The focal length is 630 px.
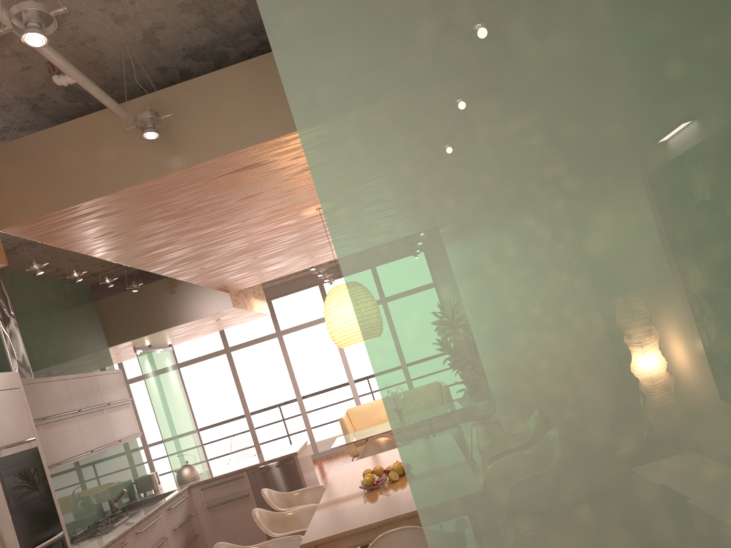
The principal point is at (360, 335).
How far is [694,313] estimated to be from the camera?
186 centimetres

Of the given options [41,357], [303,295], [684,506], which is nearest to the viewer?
[684,506]

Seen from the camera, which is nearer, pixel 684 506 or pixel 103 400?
pixel 684 506

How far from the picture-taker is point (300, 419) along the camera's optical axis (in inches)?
461

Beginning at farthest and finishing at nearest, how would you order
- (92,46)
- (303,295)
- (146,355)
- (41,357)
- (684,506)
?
(303,295) → (146,355) → (41,357) → (92,46) → (684,506)

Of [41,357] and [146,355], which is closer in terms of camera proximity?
[41,357]

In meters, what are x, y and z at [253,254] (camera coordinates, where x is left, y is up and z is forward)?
(0.94, 0.71, 5.54)

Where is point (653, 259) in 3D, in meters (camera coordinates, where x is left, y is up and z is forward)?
(-0.87, 0.22, 1.87)

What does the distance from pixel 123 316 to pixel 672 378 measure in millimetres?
6663

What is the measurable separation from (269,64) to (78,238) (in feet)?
4.91

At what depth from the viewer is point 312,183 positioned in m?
3.93

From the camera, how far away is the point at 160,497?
21.5 ft

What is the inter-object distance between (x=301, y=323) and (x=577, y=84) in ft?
32.8

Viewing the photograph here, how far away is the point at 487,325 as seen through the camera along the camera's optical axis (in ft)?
6.21

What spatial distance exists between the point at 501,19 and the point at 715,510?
1592mm

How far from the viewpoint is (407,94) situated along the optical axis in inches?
75.2

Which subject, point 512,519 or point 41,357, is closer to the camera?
point 512,519

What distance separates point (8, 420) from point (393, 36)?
3.52 metres

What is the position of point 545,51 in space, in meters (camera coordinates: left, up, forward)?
(-0.55, 0.85, 1.89)

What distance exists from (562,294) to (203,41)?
7.46ft

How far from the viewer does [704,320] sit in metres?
1.86

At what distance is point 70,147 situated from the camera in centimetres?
305

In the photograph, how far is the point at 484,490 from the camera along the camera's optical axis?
189cm
